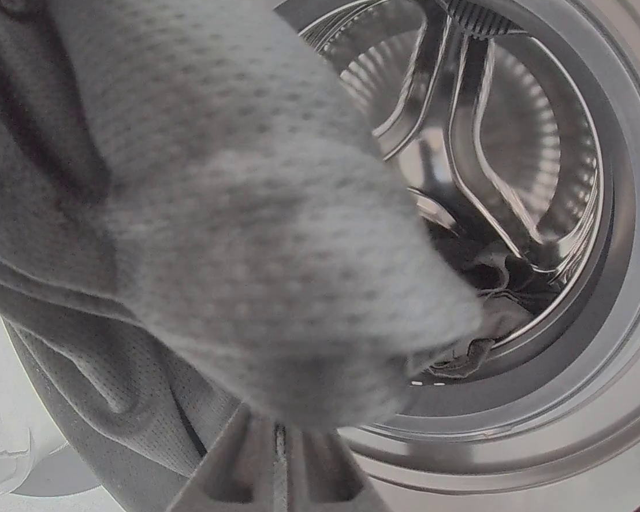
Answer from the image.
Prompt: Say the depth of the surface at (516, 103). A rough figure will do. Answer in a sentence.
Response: Its depth is about 32 cm.

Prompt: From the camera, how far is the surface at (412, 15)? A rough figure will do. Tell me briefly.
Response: Estimated at 33 cm.

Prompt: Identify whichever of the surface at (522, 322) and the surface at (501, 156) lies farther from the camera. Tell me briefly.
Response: The surface at (501, 156), by depth.

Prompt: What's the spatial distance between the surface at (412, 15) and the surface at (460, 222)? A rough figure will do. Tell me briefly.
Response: About 29 cm, straight-line.

